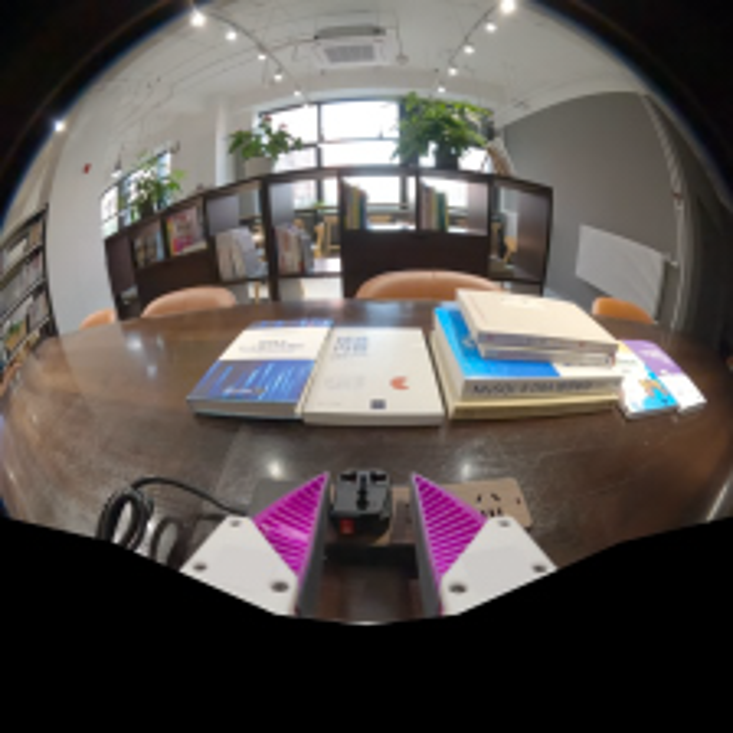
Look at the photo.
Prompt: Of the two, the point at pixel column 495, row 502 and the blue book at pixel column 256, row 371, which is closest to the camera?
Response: the point at pixel column 495, row 502

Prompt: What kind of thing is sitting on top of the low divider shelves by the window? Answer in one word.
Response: Plants

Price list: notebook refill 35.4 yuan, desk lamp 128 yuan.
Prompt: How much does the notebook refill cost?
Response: 35.4 yuan

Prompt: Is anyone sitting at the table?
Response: No, nobody is.

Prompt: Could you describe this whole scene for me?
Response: A gripper with magenta ribbed fingers reaches over a dark wooden table, with a black plug-like device and a socket strip close by. Several books are laid out across the table, some of them stacked. Behind it are tan chairs, dark shelving topped with leafy plants, and a bright window.

